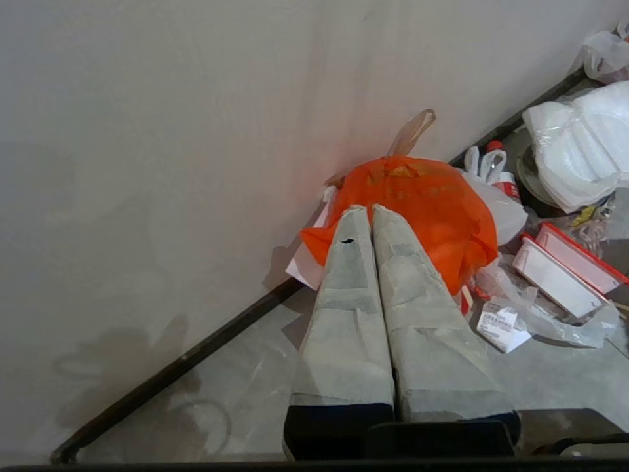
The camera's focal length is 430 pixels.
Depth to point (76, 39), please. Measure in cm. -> I'd estimate 27.3 centimetres.
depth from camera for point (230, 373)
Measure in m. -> Maybe 0.729 metres.
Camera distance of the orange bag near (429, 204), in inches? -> Maybe 20.1 inches.
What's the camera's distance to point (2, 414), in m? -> It's 0.511 metres away.
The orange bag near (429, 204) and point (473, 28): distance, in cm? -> It's about 24.8 centimetres.
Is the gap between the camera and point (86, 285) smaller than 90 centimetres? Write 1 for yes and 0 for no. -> 1
